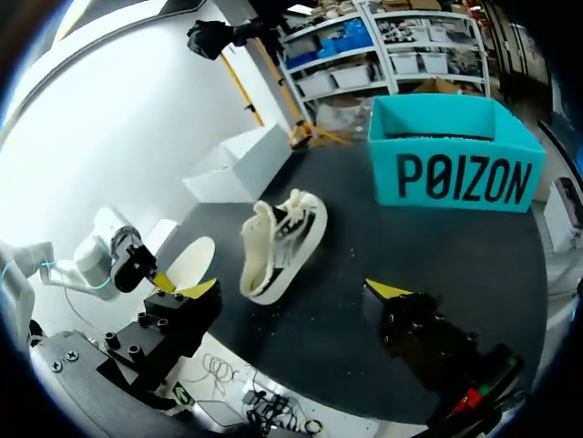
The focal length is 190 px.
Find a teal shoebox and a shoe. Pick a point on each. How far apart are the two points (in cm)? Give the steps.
Teal shoebox: at (455, 168), depth ≈ 23.5 cm
Shoe: at (279, 239), depth ≈ 33.1 cm
Gap across the image ≈ 32.7 cm
Depth gap = 33.1 − 23.5 = 9.6 cm
Straight-line distance = √(gap across the image² + depth gap²) = √(32.7² + 9.6²) = 34.1 cm
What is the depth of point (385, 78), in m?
1.474
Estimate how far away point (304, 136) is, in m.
2.326
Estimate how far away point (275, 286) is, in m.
0.330
